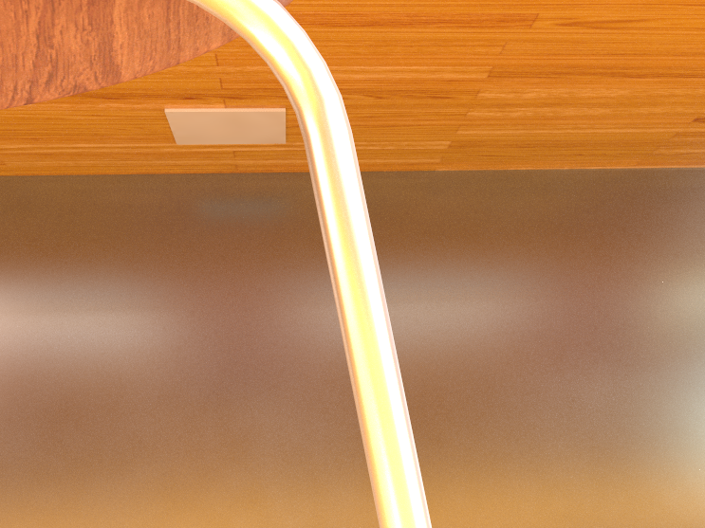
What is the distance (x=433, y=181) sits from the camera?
1031 millimetres

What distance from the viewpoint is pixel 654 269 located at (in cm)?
103

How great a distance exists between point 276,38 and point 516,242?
2.80ft

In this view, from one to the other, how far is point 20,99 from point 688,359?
3.09 ft

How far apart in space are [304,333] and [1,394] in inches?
13.3

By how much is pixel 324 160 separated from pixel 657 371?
899mm

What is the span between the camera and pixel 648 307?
1020 mm

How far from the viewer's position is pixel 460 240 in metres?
1.02

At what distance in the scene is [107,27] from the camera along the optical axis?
0.22m

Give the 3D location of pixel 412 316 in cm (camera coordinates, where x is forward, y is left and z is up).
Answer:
(100, -7, -6)

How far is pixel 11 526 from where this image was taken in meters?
0.92

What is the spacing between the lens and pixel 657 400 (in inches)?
39.3

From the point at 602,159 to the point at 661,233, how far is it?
12 cm

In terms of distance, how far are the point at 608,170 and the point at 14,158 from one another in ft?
2.31

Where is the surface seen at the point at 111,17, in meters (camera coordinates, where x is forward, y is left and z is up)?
(0.22, 0.06, 0.06)

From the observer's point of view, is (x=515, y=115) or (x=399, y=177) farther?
(x=399, y=177)

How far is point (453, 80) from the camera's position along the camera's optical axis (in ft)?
2.52

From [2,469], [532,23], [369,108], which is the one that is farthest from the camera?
[2,469]

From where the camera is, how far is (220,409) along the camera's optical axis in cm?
96

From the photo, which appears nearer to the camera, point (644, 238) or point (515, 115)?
point (515, 115)

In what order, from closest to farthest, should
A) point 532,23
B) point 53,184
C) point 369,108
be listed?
point 532,23
point 369,108
point 53,184

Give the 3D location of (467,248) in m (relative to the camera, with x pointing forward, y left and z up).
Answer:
(1.02, -0.14, 0.02)

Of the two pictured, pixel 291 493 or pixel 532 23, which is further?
pixel 291 493
